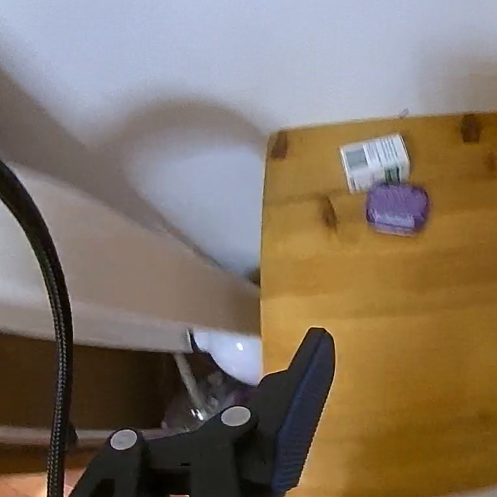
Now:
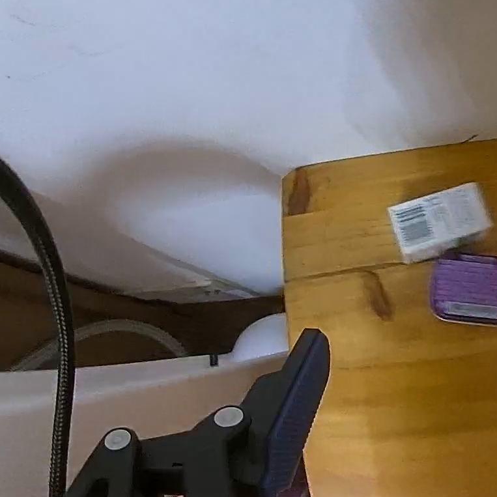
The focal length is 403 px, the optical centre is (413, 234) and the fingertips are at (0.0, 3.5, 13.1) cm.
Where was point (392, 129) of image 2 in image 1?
[350, 104]
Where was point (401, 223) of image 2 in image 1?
[348, 161]
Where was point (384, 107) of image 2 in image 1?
[343, 85]
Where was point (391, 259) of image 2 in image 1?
[341, 189]
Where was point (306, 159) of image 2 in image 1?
[287, 124]
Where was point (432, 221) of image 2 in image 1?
[368, 157]
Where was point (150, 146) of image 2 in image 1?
[178, 100]
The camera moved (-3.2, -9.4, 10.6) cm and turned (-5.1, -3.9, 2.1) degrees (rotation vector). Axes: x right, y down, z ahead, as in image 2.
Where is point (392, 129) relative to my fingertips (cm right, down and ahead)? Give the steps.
Same point in image 1: (350, 104)
Lens distortion: too large to triangulate
Estimated depth ≈ 27.1 cm
Right of the camera ≈ -1.5 cm
Down from the camera ≈ -7.2 cm
From the fingertips = (right, down, depth) - fingertips = (-1.5, -7.2, 27.1) - (0.0, 3.5, 13.1) = (-1.5, -10.7, 14.0) cm
Between the fingers? no
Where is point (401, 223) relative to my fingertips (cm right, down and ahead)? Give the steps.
Same point in image 1: (348, 161)
Lens distortion: small
Corrected for the turn = (348, 161) rotated by (5.1, 3.9, -2.1) degrees = (372, 126)
Shift in y = 126 - 223 = -97 px
Pixels from centre = 126 - 234 = -108 px
Depth = (focal length · move down - pixels from centre · move ahead) / shift = (403 · (-9.4) - (-108) · 10.6) / (-97) = (-3788.2 - (-1144.8)) / (-97) = -2643.4 / (-97) = 27.3 cm
Right of the camera = (x - centre x) · depth / focal length = (401 - 413) · 27.3 / 403 = -0.8 cm
Down from the camera = (y - centre y) · depth / focal length = (223 - 234) · 27.3 / 403 = -0.7 cm
From the fingertips = (right, down, depth) - fingertips = (-0.8, -0.7, 27.3) - (0.0, 3.5, 13.1) = (-0.8, -4.2, 14.2) cm
Between the fingers? no
